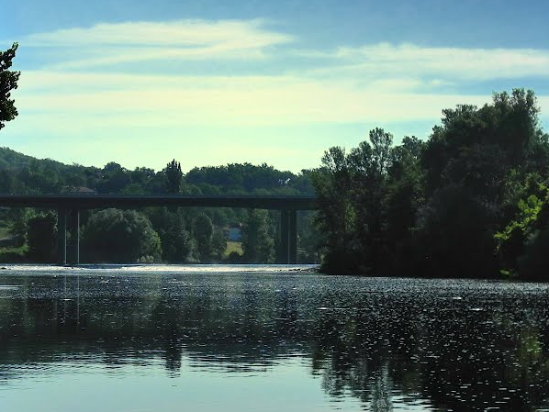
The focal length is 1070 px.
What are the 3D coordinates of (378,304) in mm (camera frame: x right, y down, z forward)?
(6830, 6424, 69968)

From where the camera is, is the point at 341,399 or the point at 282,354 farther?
the point at 282,354

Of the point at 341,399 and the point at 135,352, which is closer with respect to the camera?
the point at 341,399

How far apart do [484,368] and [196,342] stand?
491 inches

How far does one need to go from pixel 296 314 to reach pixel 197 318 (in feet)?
23.2

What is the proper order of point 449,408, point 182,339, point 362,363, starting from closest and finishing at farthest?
point 449,408, point 362,363, point 182,339

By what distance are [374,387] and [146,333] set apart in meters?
18.6

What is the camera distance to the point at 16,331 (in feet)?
143

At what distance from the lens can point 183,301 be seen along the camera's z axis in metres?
74.1

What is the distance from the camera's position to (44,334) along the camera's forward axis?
42.5m

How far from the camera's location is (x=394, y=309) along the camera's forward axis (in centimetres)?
6247

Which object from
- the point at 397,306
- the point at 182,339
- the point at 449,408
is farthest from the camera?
the point at 397,306

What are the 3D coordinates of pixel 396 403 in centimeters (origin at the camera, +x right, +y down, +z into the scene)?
(266, 430, 2340)

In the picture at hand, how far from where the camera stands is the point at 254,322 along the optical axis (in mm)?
50933

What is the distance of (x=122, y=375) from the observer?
28.4 m

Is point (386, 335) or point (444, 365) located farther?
point (386, 335)

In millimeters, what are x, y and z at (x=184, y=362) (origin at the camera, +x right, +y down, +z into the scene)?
(-2635, 4624, 31752)

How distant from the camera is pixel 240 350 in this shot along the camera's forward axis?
35.8 meters

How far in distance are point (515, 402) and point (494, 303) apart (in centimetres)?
4620

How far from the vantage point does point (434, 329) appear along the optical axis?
45.5 m

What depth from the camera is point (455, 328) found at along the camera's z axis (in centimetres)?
4592

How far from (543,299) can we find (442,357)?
41.9 meters

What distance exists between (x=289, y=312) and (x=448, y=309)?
9262mm
